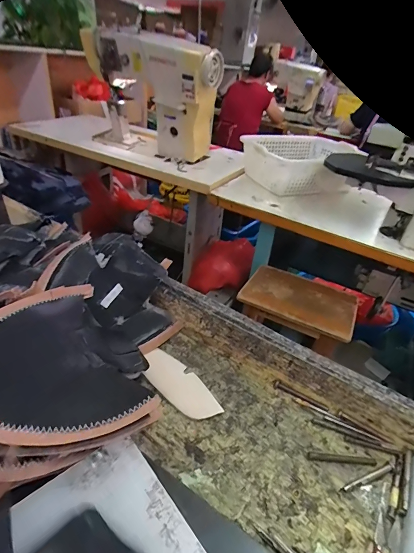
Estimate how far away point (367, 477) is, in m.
0.40
